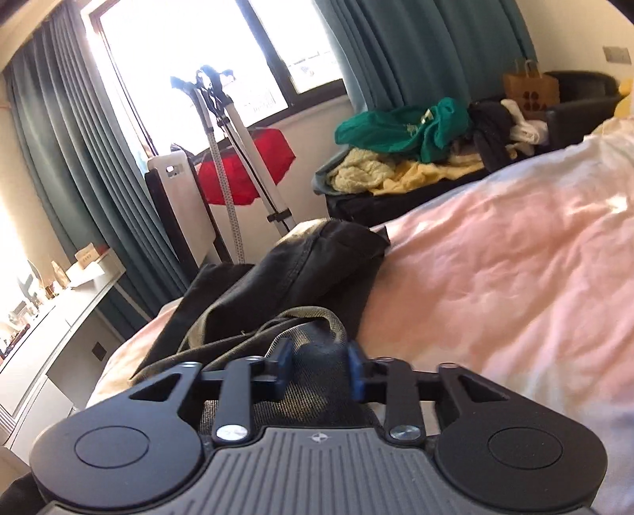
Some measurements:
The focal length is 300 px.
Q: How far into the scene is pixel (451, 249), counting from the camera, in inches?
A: It's 11.1 inches away.
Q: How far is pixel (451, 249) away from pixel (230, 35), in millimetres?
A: It comes to 1704 millimetres.
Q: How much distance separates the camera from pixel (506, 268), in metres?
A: The depth is 0.234 metres.
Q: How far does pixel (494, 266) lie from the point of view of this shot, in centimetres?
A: Close to 24.3 centimetres.
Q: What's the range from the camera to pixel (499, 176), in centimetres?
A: Roughly 34.5 centimetres.
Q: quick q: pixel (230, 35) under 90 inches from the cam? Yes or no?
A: yes
